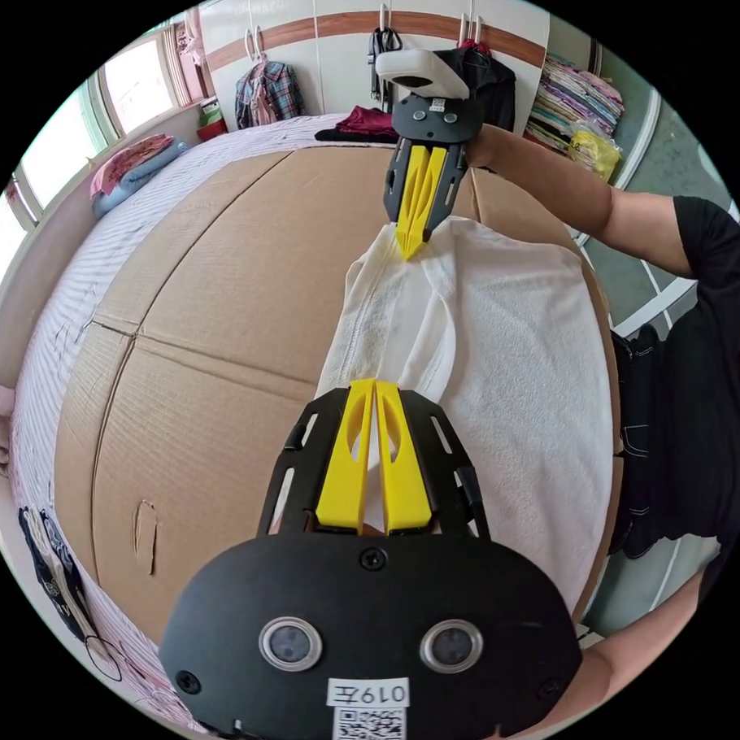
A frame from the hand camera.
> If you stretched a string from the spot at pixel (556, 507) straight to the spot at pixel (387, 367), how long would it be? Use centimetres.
30.1
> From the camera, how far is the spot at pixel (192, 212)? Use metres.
0.480
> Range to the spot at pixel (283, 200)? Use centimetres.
45.2
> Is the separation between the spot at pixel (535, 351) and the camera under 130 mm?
No.
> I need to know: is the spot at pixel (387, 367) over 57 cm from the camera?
No.
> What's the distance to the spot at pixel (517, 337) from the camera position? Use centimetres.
30.0
